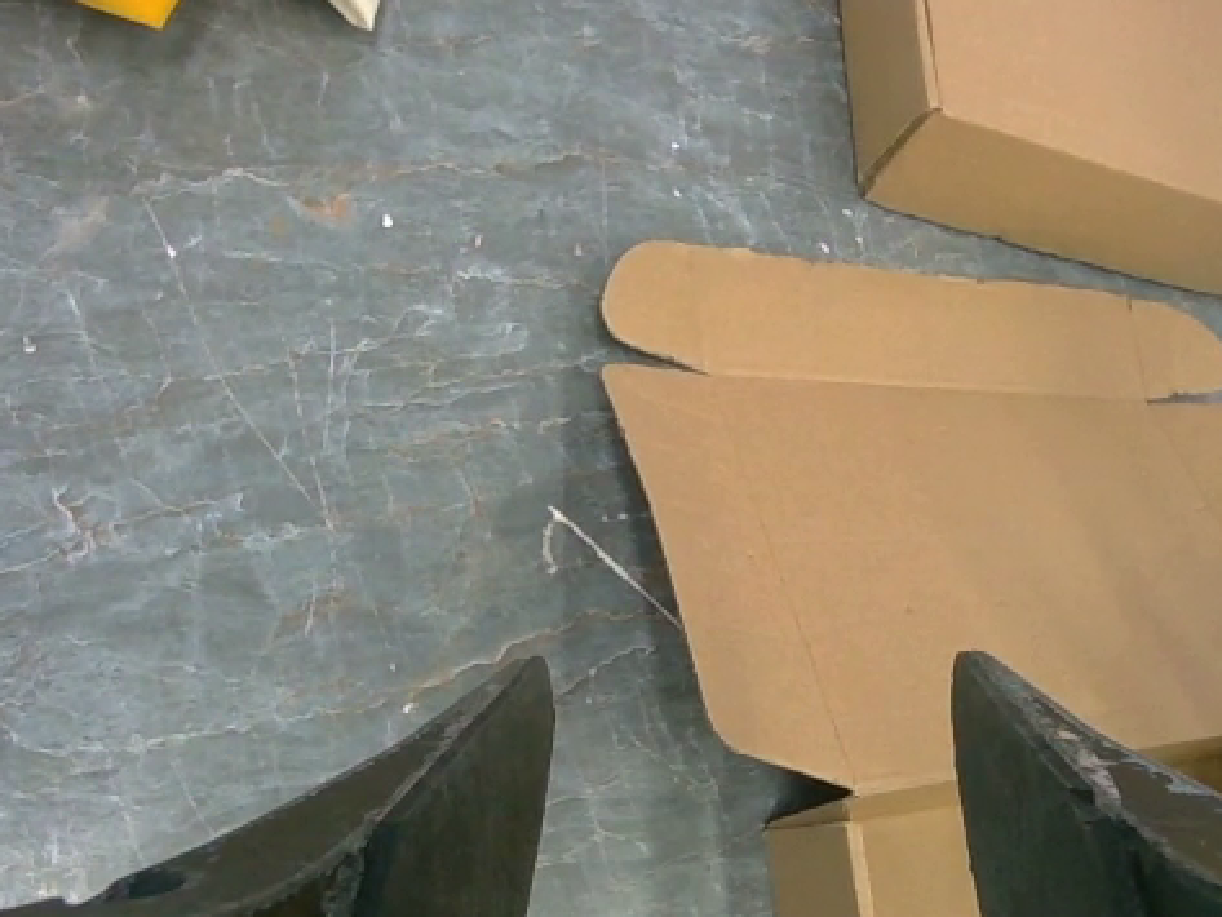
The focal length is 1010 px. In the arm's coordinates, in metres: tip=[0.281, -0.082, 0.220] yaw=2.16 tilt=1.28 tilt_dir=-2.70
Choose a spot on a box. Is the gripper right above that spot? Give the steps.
Box: at (1068, 94)
Going straight down, the gripper lands at: (467, 815)
Offset right in the image ~ 0.229 m
Offset up in the image ~ 0.327 m
Image right, in the arm's axes = (cos(yaw), sin(yaw)) = (cos(2.16), sin(2.16)) = (-0.556, 0.831)
Image up, in the arm's axes = (-sin(yaw), cos(yaw)) = (-0.831, -0.556)
Move = offset right * image right + offset up * image up = 0.229 * (-0.556, 0.831) + 0.327 * (-0.831, -0.556) = (-0.399, 0.008) m
New position = tip + move = (0.281, -0.082) + (-0.399, 0.008) = (-0.118, -0.074) m
Length of the move = sqrt((-0.399)**2 + 0.008**2) = 0.399 m
Lined up (within 0.02 m)? 0.399 >= 0.02, so no
